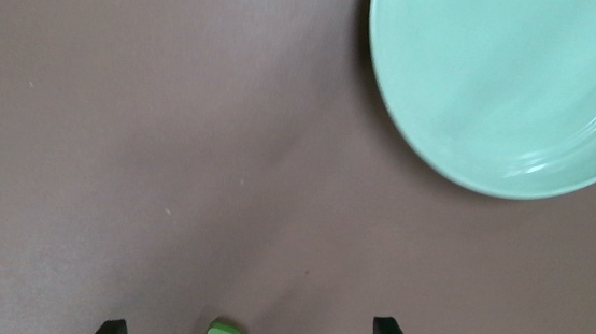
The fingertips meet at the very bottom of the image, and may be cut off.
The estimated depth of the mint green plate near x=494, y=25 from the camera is 24.4 centimeters.
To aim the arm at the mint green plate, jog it 14.0 centimeters to the right and 13.8 centimeters up.
